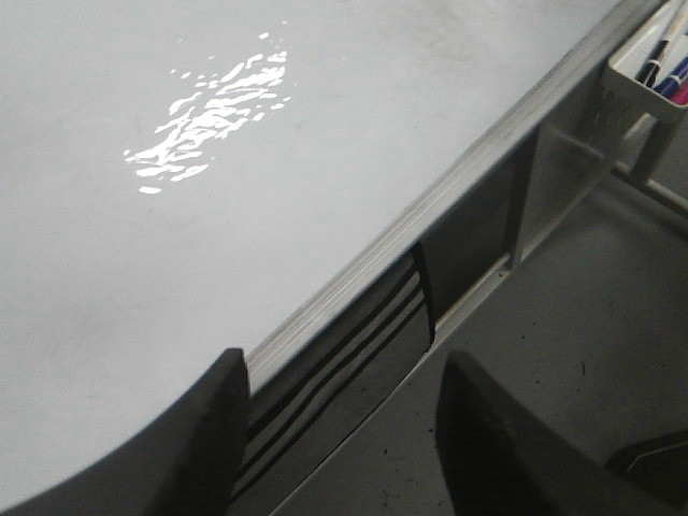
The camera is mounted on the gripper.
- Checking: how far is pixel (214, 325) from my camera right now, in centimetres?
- 27.9 cm
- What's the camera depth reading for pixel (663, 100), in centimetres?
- 48.9 cm
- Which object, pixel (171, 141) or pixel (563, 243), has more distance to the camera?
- pixel (563, 243)
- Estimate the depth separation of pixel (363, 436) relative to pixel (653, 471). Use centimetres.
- 23.9 cm
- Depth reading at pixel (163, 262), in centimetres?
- 26.1 cm
